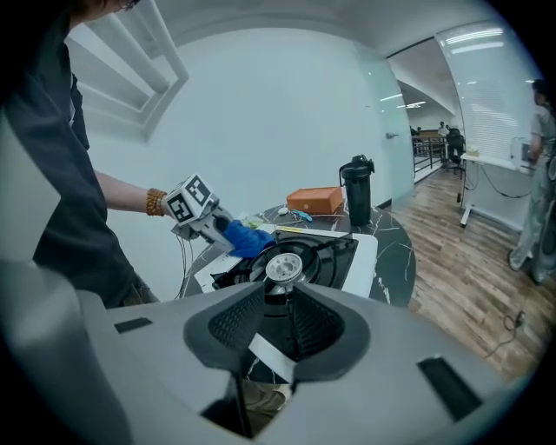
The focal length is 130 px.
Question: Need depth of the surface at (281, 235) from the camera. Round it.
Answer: About 13 in.

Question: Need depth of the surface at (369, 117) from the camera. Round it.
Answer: About 46 in.

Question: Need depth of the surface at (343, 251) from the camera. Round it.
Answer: About 8 in.

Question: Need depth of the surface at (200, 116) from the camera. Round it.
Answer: About 30 in.

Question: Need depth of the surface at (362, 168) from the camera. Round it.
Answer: About 12 in.

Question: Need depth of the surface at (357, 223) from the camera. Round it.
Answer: About 16 in.

